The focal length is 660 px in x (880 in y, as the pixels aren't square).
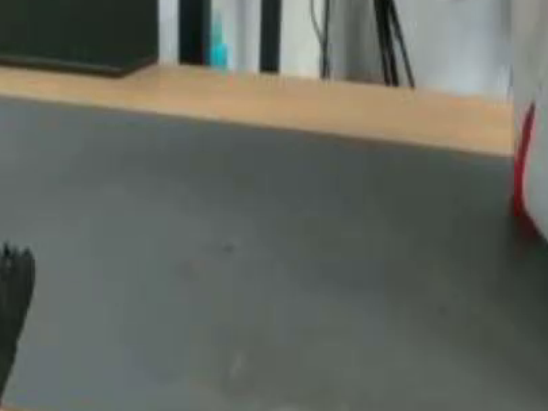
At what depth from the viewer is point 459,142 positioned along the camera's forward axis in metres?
0.60

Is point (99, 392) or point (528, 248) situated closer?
point (99, 392)

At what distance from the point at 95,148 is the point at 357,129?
243 mm

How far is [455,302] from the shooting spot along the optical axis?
35.4 centimetres

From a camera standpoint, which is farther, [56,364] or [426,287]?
[426,287]

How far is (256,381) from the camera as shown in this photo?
0.947ft

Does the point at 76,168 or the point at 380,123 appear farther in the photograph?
the point at 380,123

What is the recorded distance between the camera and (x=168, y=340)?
310mm

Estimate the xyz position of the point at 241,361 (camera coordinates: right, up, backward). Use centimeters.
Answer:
(-1.5, -5.4, -29.9)

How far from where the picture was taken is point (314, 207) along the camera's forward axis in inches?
17.88

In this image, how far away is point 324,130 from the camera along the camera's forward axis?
61.2 centimetres

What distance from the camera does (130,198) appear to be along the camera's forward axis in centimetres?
45.2

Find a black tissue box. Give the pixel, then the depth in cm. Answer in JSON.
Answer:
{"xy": [61, 12], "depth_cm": 78.1}

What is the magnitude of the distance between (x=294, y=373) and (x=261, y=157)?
0.26 m

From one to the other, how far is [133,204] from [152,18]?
460 millimetres

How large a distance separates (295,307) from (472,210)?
18.0cm

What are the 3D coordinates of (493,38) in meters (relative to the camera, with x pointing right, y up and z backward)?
(0.941, 0.535, -2.882)

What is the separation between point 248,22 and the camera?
1582mm
